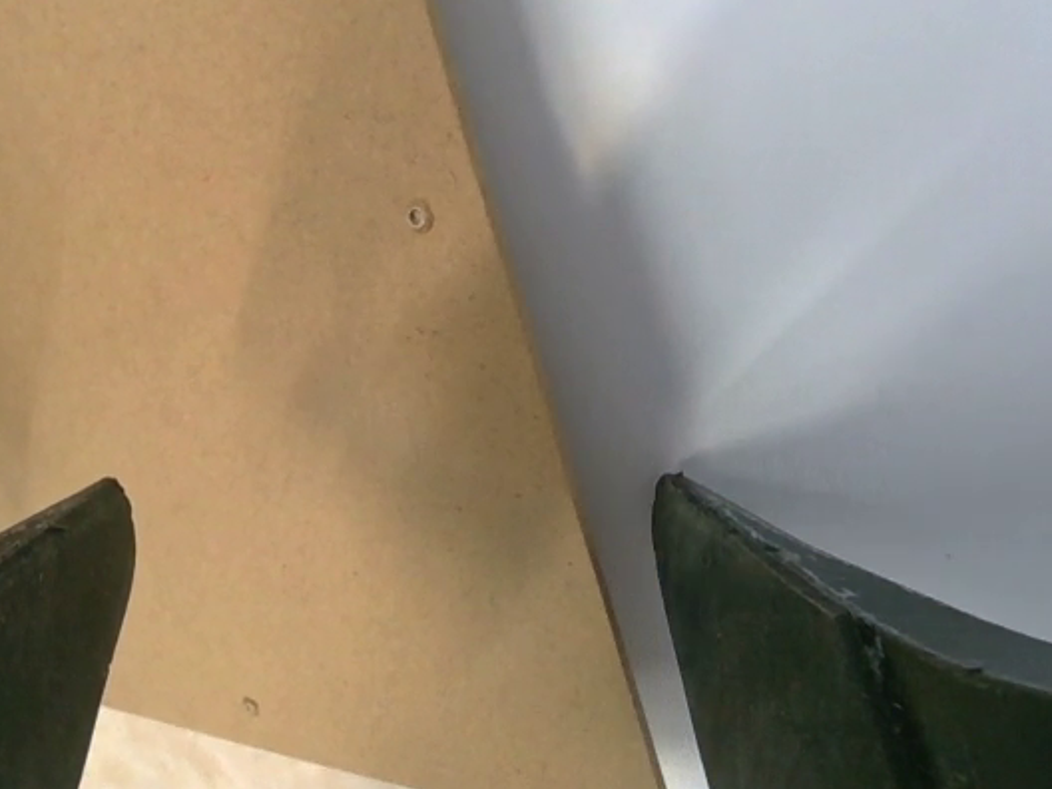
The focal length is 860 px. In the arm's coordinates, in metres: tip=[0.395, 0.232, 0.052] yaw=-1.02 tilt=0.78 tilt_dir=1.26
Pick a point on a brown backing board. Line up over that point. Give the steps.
Brown backing board: pixel (94, 92)
Where the gripper would land: (453, 454)
Offset right in the image ≈ -0.099 m
Offset up in the image ≈ 0.067 m
Image right, in the arm's axes = (cos(yaw), sin(yaw)) = (cos(-1.02), sin(-1.02)) = (0.523, -0.852)
Image up, in the arm's axes = (-sin(yaw), cos(yaw)) = (0.852, 0.523)
Move = offset right · image right + offset up · image up = -0.099 · (0.523, -0.852) + 0.067 · (0.852, 0.523) = (0.005, 0.119) m
Target = tip + move = (0.395, 0.232) + (0.005, 0.119) = (0.400, 0.351) m
Distance to move = √(0.005² + 0.119²) = 0.119 m
Lined up to begin with (within 0.02 m)? 0.119 ≥ 0.02, so no
